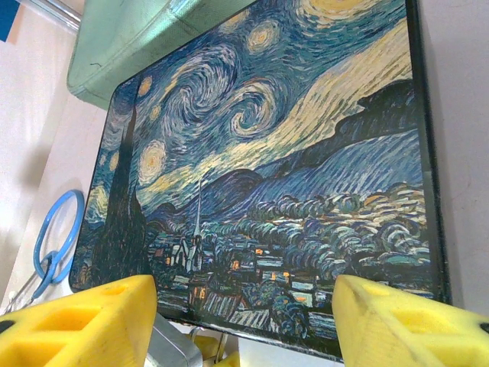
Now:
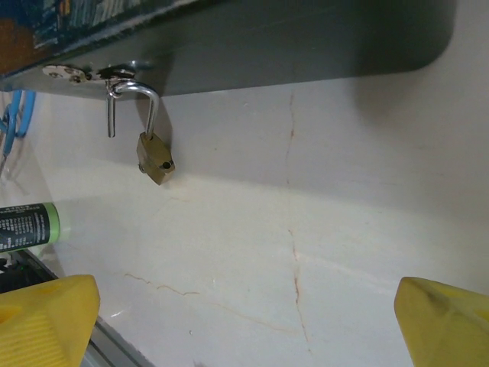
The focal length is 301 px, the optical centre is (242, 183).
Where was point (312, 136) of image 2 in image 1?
out of view
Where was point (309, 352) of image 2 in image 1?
out of view
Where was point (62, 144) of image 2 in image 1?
hidden
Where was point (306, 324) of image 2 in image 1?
out of view
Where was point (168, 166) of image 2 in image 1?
out of view
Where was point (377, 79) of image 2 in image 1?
hidden
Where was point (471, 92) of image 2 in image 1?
out of view
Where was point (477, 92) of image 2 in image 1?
out of view
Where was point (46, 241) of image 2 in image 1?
out of view
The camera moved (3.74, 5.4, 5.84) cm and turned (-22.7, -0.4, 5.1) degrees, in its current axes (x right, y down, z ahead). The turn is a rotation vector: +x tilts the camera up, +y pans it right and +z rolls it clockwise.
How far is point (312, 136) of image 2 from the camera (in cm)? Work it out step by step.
Match in image 1: out of view, so can't triangulate
Depth by eye ≈ 13.5 cm
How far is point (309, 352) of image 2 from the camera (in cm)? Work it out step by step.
Match in image 1: out of view, so can't triangulate
Depth by eye ≈ 14.6 cm
